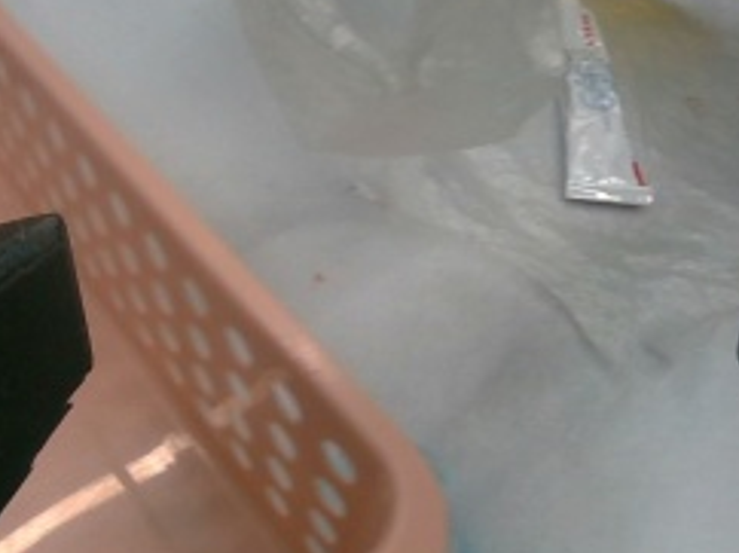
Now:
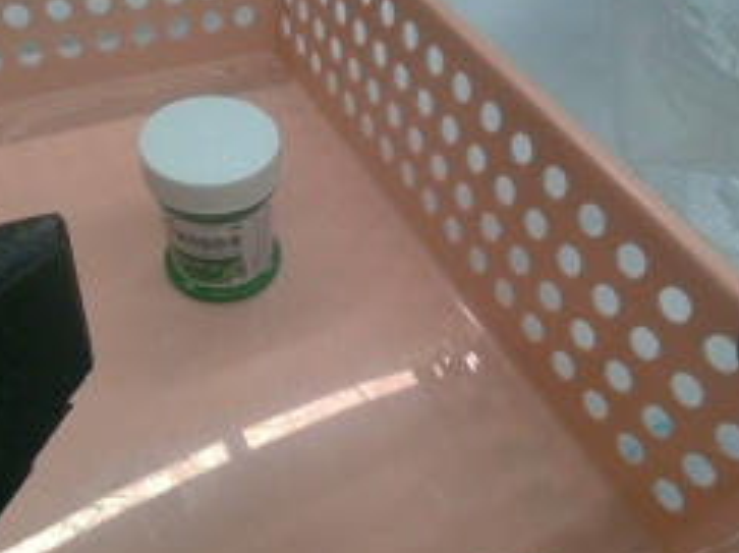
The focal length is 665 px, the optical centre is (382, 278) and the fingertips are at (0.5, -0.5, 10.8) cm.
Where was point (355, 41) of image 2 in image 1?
out of view
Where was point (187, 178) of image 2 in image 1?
out of view
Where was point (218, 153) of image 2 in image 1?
out of view
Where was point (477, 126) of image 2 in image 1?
[84, 184]
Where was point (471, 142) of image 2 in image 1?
[87, 202]
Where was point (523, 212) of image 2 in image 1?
[150, 286]
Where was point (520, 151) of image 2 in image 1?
[122, 217]
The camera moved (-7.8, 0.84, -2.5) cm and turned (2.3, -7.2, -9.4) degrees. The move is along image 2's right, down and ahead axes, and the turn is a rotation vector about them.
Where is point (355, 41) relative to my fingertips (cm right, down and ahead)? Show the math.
In image 1: out of view, so can't triangulate
Estimated depth: about 24.4 cm
Right of the camera = (x - centre x) * depth / focal length = (355 - 382) * 24.4 / 665 = -1.0 cm
Down from the camera = (y - centre y) * depth / focal length = (41 - 278) * 24.4 / 665 = -8.7 cm
From the fingertips = (right, down, depth) - fingertips = (-1.0, -8.7, 24.4) - (0.5, -0.5, 10.8) = (-1.5, -8.2, 13.6) cm
Between the fingers? no
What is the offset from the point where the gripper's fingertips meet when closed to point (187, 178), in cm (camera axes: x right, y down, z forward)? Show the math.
In image 1: out of view, so can't triangulate
Estimated depth: about 18.1 cm
Right of the camera = (x - centre x) * depth / focal length = (187 - 382) * 18.1 / 665 = -5.3 cm
Down from the camera = (y - centre y) * depth / focal length = (178 - 278) * 18.1 / 665 = -2.7 cm
From the fingertips = (right, down, depth) - fingertips = (-5.3, -2.7, 18.1) - (0.5, -0.5, 10.8) = (-5.8, -2.2, 7.3) cm
Between the fingers? no
